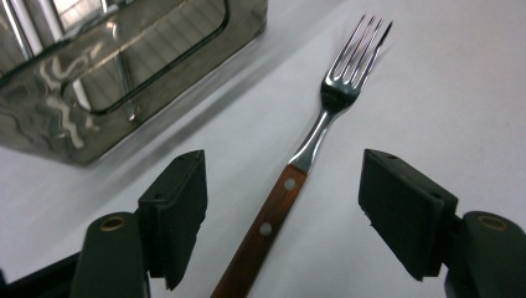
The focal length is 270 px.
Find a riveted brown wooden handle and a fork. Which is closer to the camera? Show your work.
Riveted brown wooden handle: pixel (238, 278), depth ≈ 13.4 cm
Fork: pixel (349, 71), depth ≈ 17.3 cm
Comparison: 13.4 < 17.3
Closer to the camera: riveted brown wooden handle
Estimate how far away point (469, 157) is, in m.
0.160
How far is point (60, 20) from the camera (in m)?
0.179
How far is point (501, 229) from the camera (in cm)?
6.2
